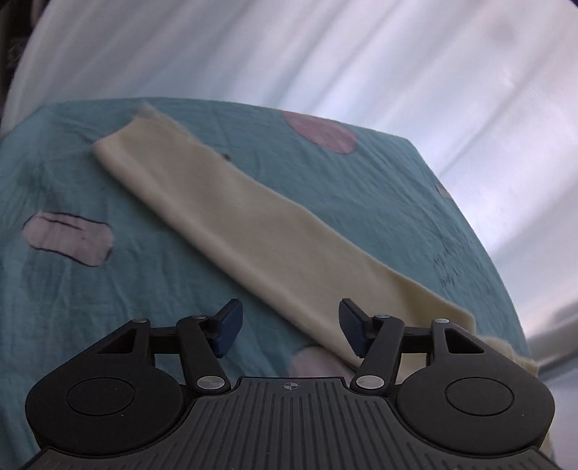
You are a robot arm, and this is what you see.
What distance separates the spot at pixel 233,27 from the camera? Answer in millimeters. around 353 mm
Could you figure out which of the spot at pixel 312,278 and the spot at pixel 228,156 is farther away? the spot at pixel 228,156
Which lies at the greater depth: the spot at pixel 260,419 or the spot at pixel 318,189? the spot at pixel 318,189
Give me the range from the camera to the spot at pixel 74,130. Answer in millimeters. around 192 mm
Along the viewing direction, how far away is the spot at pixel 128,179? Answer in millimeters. around 186 mm
